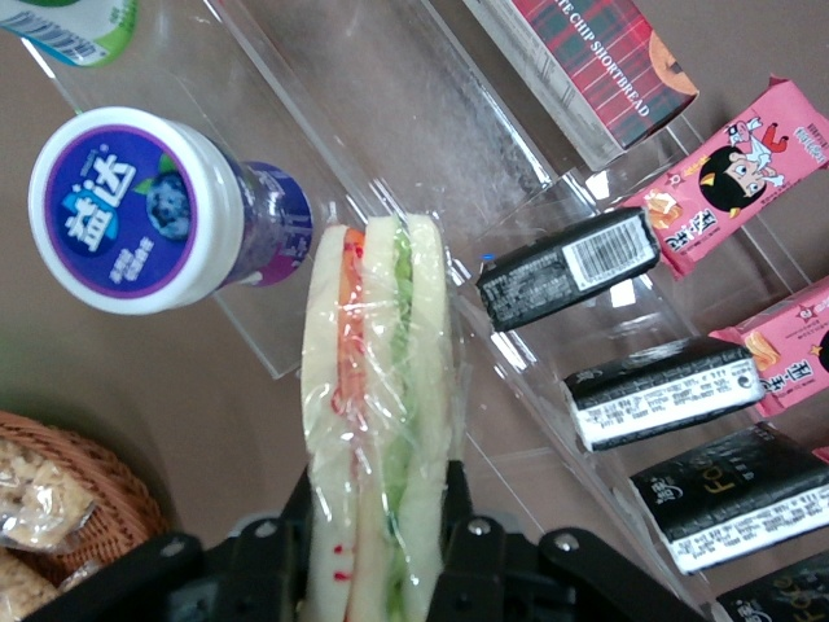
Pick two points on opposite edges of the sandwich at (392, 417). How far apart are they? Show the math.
Physical size ≈ 4.1 cm
Endpoints: (302, 417), (455, 417)
Size in pixels = 455 - 302 = 153 px
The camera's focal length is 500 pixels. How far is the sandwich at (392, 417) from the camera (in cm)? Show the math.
Distance = focal length × physical size / size in pixels = 500 × 4.1 / 153 = 13.4 cm
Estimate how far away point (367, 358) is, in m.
0.135
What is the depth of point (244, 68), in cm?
21.4
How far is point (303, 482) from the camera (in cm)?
13.3
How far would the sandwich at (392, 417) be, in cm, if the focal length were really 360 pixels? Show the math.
Distance = focal length × physical size / size in pixels = 360 × 4.1 / 153 = 9.6 cm
